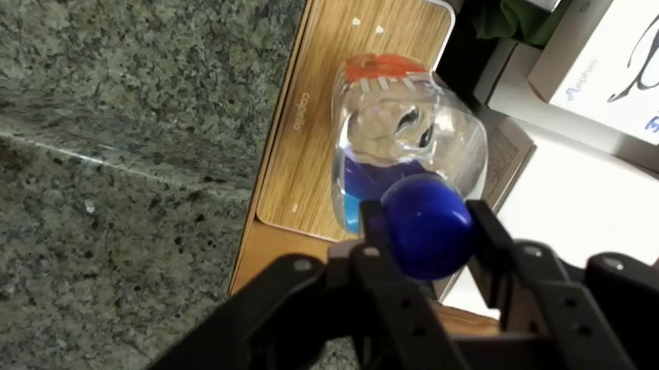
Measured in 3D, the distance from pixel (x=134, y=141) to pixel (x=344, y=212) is 33.3 cm.
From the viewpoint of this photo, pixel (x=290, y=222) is 39.0 cm away.
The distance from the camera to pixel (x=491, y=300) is 14.2 cm.
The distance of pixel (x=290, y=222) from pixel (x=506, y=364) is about 30.8 cm.
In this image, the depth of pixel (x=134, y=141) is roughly 47.2 cm.
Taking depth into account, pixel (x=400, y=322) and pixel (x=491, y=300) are 6.3 cm apart.
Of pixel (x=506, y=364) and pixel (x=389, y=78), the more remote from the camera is pixel (x=389, y=78).
